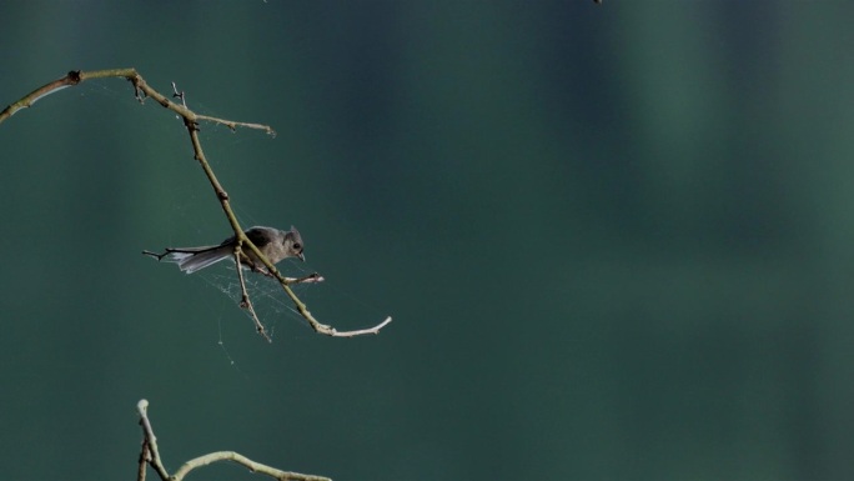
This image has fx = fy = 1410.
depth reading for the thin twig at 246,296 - 107 cm
